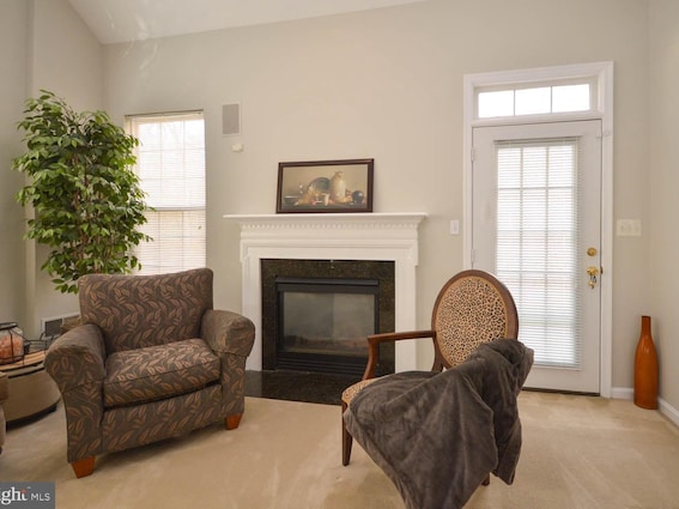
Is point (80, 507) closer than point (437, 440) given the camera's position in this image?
No

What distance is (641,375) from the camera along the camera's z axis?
2.73 metres

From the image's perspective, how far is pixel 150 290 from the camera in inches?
106

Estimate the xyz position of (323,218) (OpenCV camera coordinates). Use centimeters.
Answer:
(-12, -30, 340)

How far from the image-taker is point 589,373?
2969mm

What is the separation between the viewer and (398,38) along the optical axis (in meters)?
3.31

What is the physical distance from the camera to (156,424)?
2.25 metres

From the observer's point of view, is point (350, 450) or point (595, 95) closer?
point (350, 450)

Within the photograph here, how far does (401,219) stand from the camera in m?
3.23

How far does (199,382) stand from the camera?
7.77ft

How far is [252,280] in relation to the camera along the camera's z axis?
3.68m

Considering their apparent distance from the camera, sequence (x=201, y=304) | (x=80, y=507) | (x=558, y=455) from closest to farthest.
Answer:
(x=80, y=507)
(x=558, y=455)
(x=201, y=304)

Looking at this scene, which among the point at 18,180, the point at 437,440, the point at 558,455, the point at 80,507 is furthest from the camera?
the point at 18,180

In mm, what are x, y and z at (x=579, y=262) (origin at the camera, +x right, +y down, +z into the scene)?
(1763, 61, 2967)

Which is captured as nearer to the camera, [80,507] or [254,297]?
[80,507]

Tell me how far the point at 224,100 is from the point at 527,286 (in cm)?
304

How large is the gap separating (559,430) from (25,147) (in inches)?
178

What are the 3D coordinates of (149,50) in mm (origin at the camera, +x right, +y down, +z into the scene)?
(-1789, -1919, 3966)

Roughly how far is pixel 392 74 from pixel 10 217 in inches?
128

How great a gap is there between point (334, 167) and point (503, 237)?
1480 mm

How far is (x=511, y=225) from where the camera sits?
3094 millimetres

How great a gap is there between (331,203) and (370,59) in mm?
1216

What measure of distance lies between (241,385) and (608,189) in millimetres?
2846
